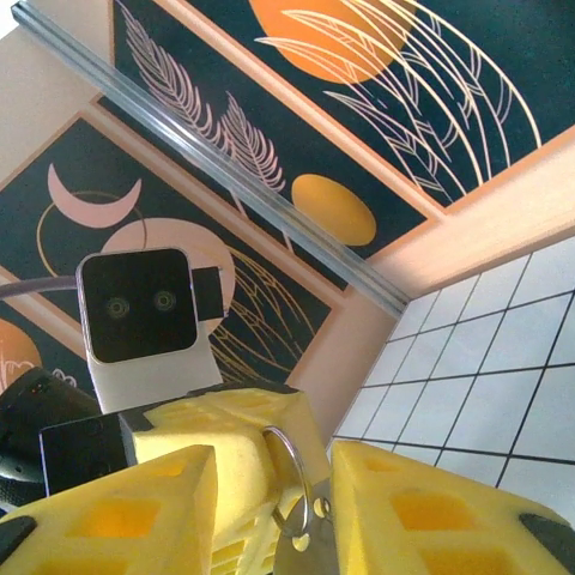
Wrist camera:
Is the robot's tool lined up with the small silver key at (300, 542), allowing 1 inch of error? Write 1 for yes and 0 for no. -> 0
